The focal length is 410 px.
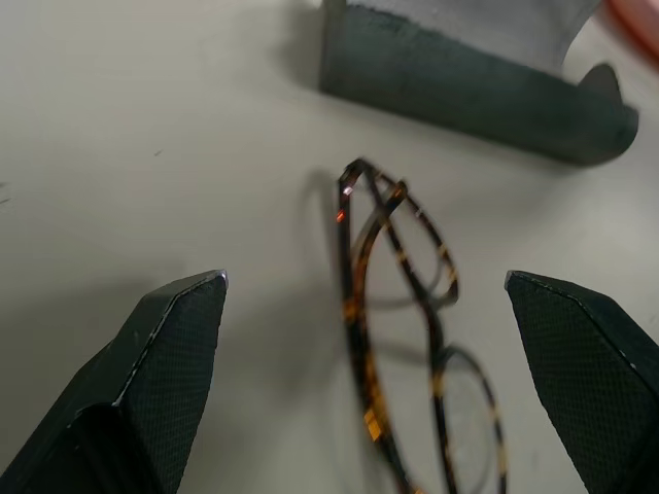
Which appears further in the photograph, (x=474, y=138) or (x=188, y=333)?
(x=474, y=138)

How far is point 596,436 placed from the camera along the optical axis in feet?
0.22

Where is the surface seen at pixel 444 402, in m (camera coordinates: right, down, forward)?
(0.037, 0.050, 0.131)

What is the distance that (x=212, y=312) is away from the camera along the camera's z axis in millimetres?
91

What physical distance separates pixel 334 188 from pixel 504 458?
107mm

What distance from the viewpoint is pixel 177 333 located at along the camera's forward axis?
7.3 centimetres

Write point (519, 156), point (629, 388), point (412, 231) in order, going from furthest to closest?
point (519, 156) > point (412, 231) > point (629, 388)

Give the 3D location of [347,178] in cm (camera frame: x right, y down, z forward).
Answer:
(0.6, -2.6, 15.2)

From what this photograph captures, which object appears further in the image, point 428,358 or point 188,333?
point 428,358

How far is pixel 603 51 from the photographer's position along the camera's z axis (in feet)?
0.88

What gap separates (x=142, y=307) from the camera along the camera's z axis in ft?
0.24

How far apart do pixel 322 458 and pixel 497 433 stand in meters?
0.06

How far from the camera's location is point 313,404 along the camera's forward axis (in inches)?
4.67

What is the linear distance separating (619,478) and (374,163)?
0.411 ft

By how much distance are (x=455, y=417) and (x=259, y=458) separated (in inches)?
2.51

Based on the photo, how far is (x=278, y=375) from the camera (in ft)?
0.39

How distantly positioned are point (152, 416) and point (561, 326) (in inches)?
2.97

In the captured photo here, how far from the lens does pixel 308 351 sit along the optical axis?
12.4cm

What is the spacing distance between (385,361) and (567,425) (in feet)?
0.20

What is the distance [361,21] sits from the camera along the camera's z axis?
0.502 feet

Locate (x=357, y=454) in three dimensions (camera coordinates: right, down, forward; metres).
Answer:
(0.008, 0.060, 0.118)

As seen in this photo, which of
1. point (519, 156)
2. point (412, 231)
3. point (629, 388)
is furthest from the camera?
point (519, 156)
